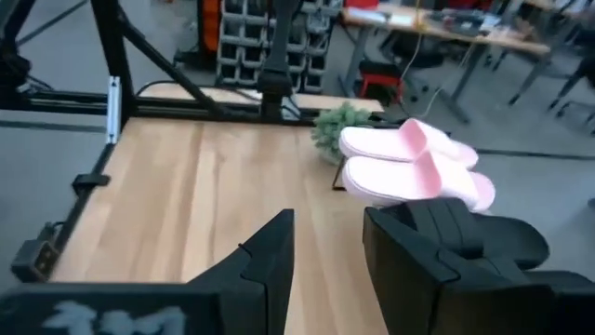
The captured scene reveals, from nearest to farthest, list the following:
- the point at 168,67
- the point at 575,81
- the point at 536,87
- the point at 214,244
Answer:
1. the point at 214,244
2. the point at 168,67
3. the point at 575,81
4. the point at 536,87

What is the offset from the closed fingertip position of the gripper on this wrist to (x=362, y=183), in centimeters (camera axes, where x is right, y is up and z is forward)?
(8.3, -0.3, 32.9)

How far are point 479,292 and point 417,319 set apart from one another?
0.024 m

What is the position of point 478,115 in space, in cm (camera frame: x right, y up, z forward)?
(185.6, 54.5, 306.4)

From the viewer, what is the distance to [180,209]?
1.854ft

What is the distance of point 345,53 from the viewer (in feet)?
11.514

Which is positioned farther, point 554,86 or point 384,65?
point 554,86

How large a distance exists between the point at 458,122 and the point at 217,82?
225.7 cm

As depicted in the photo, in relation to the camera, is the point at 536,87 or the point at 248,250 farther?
the point at 536,87

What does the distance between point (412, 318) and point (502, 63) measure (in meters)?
5.499

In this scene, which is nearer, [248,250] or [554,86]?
[248,250]

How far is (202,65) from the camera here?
8.795 ft

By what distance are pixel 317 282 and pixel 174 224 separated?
27.3 centimetres

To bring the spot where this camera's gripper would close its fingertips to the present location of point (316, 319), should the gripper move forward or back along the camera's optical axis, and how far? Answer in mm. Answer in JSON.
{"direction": "forward", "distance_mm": 347}

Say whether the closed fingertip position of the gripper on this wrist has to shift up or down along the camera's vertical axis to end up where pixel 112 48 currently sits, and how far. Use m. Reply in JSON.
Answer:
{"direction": "up", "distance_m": 0.274}

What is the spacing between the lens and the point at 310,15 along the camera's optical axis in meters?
2.120

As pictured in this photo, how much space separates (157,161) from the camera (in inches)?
25.63

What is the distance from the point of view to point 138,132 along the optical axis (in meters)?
0.711

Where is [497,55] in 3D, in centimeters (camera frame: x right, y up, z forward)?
(285.4, 161.9, 423.7)

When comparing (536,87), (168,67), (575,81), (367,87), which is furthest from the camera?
(536,87)

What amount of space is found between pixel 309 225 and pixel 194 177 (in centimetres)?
26.1

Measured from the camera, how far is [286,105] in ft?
2.819

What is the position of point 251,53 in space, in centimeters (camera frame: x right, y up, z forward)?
(-35.4, 88.1, 228.9)

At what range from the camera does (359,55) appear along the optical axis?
268.4 cm

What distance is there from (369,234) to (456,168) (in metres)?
0.421

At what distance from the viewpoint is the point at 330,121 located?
0.671 meters

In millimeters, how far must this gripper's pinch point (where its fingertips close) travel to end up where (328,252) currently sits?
462
